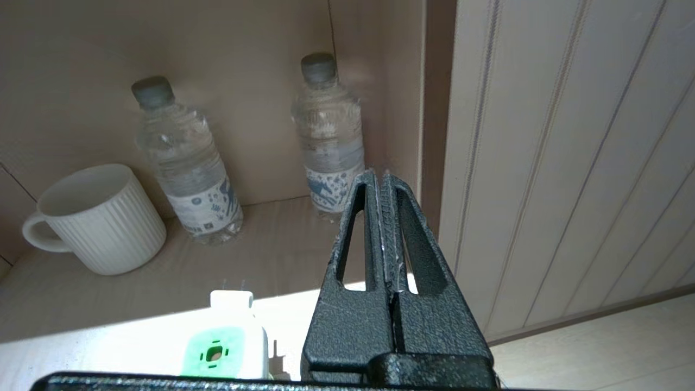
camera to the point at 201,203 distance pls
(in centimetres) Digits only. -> 39
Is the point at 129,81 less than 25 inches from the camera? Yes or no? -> yes
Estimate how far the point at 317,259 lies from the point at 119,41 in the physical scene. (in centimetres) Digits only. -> 30
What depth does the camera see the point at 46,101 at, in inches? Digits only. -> 15
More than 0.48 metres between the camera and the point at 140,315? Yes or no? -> no
